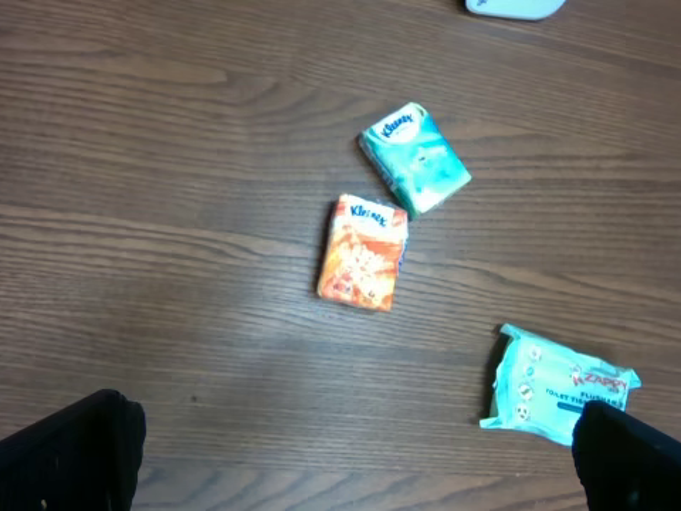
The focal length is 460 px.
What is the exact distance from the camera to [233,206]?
0.33m

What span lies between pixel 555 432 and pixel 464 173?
0.664 ft

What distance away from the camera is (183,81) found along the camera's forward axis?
33.9 centimetres

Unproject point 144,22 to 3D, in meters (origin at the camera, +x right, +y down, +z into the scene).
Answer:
(-0.143, -0.170, 0.339)

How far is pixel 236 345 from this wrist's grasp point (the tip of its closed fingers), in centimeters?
24.0

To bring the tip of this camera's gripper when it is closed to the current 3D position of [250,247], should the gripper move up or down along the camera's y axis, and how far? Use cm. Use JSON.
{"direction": "up", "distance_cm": 4.0}

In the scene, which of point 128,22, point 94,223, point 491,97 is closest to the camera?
point 94,223

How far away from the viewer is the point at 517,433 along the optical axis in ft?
1.16

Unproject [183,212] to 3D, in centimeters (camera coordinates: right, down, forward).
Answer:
(-11.0, -3.0, 32.7)

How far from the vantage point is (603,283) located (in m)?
0.39

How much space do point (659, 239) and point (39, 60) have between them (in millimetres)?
516

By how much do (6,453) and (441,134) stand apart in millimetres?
327

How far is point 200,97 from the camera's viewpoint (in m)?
0.34

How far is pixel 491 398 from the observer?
353mm

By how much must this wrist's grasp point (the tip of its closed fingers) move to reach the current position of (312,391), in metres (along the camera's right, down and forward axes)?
(-0.022, 0.062, 0.233)

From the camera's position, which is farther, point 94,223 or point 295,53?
point 295,53

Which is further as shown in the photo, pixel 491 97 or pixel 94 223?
pixel 491 97

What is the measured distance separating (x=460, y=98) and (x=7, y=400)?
15.39 inches

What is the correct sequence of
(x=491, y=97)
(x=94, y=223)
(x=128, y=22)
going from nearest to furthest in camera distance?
1. (x=94, y=223)
2. (x=128, y=22)
3. (x=491, y=97)

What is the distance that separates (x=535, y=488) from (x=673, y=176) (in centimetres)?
30.8

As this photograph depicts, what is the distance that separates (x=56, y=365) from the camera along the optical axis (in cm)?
30.0

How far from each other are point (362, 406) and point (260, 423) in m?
0.07

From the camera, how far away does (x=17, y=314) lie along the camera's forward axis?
0.30 meters

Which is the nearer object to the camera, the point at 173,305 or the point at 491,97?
the point at 173,305

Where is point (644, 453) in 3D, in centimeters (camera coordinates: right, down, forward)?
(4.9, 3.2, 7.2)

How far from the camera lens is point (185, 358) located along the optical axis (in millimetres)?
315

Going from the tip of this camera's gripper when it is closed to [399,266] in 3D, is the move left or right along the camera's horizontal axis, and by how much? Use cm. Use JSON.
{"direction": "right", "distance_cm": 3.9}
